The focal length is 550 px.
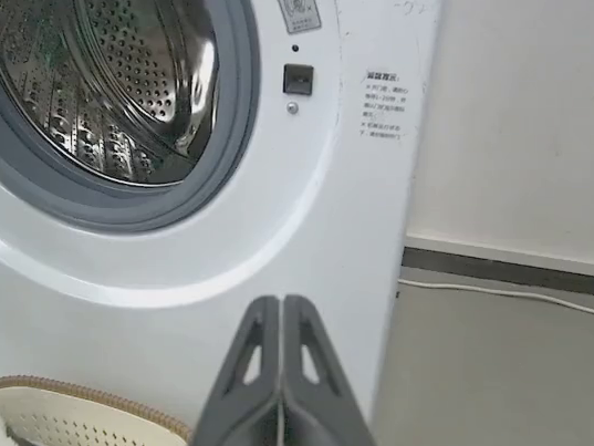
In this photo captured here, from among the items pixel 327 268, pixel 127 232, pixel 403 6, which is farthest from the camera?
pixel 127 232

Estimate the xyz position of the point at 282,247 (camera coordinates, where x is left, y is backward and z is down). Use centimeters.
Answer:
(1.2, -47.4, 2.1)

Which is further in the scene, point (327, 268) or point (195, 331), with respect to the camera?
point (195, 331)

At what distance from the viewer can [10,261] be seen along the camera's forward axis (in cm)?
58.1

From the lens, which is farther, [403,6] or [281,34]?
[281,34]

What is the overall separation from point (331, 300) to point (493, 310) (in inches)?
23.23

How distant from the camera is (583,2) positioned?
80.4 cm

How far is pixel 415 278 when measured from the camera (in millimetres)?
1043

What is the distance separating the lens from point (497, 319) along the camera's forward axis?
3.120 ft

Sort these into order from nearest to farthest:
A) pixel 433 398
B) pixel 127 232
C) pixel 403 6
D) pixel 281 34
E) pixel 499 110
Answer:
pixel 403 6 → pixel 281 34 → pixel 127 232 → pixel 433 398 → pixel 499 110

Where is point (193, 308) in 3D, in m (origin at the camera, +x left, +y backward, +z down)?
(0.104, -0.534, 0.085)

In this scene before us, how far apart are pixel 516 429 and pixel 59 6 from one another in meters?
0.800

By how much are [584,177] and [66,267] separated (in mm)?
800

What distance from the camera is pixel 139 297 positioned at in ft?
1.831

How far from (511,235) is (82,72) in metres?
0.747

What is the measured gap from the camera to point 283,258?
0.478 meters

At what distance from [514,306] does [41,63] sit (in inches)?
33.03

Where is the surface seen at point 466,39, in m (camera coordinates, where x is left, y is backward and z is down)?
(-0.255, -0.865, -0.275)

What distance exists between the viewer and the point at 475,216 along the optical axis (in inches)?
39.02

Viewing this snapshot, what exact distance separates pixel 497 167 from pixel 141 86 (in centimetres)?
59.1

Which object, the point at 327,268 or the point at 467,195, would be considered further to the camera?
the point at 467,195

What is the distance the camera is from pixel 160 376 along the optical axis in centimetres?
59.7

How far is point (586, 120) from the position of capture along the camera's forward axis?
2.859 feet
